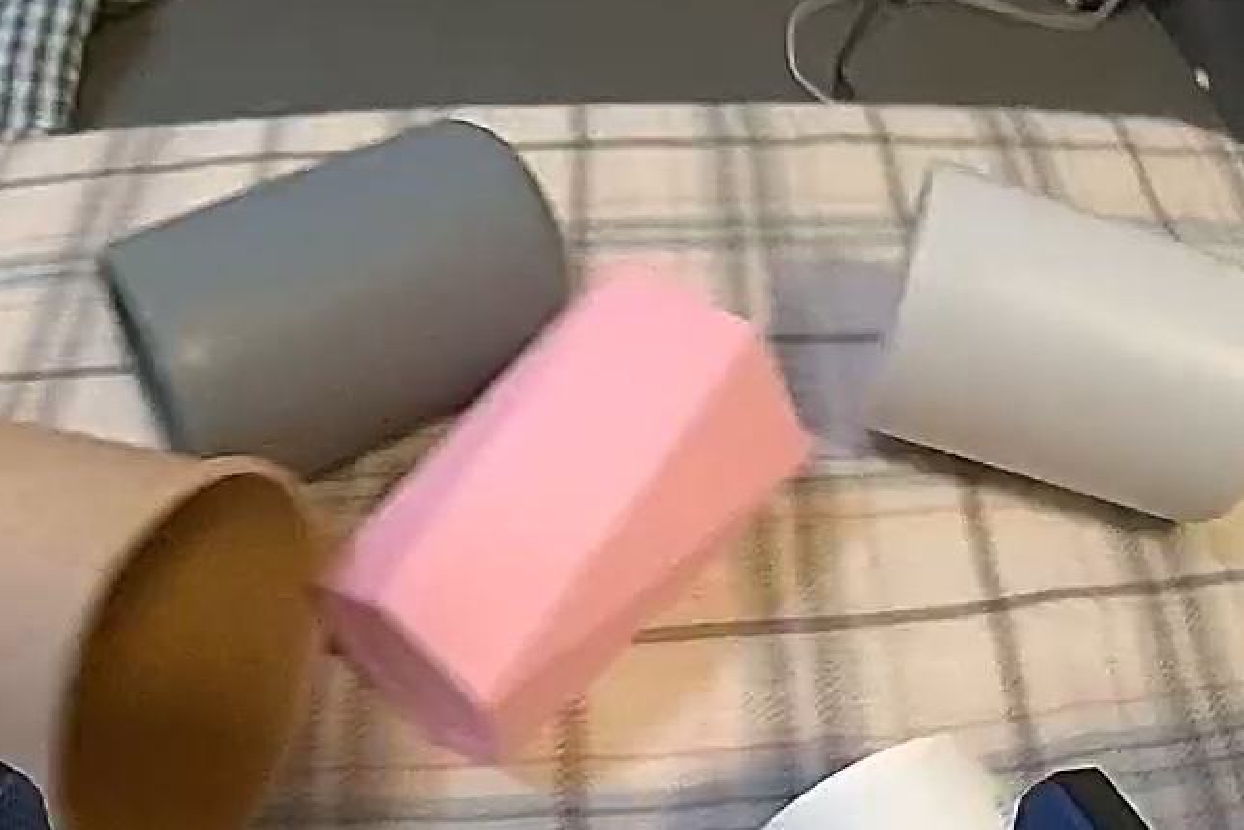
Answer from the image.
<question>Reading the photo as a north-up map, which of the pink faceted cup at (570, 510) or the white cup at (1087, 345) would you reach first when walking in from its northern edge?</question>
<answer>the white cup</answer>
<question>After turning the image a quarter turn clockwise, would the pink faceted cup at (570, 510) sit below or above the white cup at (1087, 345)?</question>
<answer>above</answer>
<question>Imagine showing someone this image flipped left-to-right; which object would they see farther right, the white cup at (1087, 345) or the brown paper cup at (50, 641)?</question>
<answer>the brown paper cup</answer>
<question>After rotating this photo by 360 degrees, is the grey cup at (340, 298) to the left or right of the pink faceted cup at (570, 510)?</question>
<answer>left</answer>
